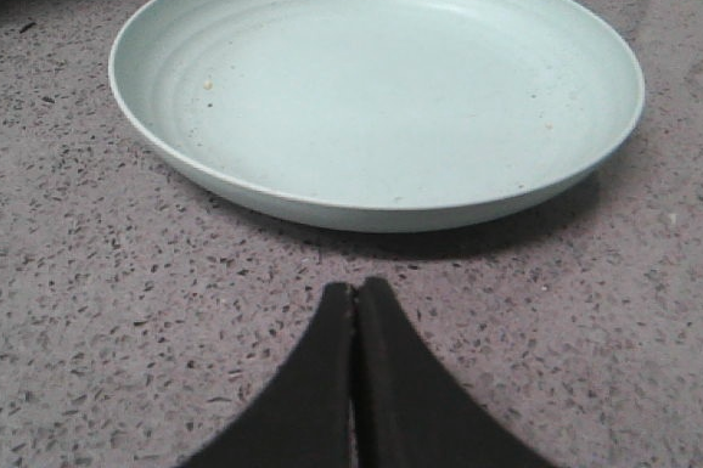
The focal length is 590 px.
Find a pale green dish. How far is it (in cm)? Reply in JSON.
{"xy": [370, 85], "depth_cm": 26.2}
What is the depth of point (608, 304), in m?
0.17
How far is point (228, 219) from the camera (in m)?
0.20
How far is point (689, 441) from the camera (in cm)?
14.3
